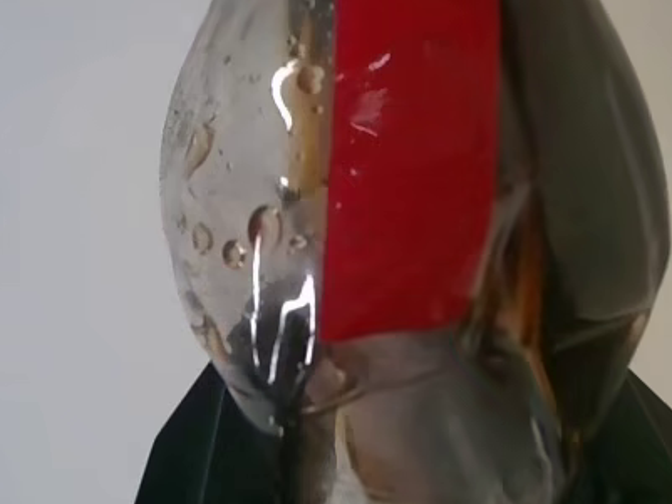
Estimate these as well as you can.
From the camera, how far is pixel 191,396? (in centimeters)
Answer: about 7.7 cm
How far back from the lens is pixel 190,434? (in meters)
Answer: about 0.071 m
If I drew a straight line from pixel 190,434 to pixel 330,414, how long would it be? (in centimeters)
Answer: about 1.7 cm
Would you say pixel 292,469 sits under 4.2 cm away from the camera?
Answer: no
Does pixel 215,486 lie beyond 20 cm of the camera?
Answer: no
